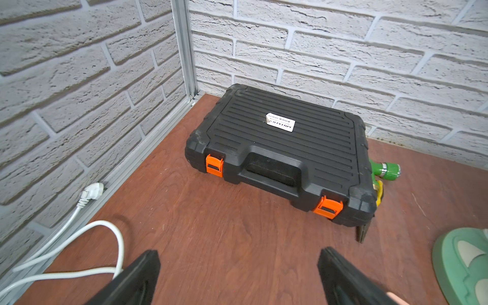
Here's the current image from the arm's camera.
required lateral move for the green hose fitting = right
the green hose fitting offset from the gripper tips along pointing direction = 27.2 cm
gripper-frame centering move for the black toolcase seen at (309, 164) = 12.9 cm right / 7.2 cm down
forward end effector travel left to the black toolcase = 21.9 cm
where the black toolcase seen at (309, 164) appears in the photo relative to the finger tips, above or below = above
